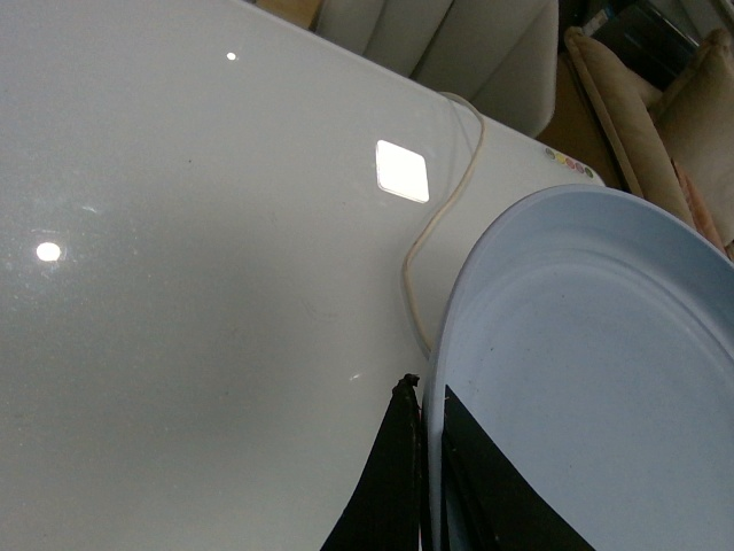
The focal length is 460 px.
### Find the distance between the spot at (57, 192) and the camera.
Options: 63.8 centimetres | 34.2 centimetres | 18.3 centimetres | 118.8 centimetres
34.2 centimetres

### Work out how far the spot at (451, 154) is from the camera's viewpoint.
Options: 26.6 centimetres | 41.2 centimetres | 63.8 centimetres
63.8 centimetres

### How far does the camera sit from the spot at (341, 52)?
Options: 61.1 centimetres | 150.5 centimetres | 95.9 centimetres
61.1 centimetres

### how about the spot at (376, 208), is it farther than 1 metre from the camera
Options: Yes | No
No

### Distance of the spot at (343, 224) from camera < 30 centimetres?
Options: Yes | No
No

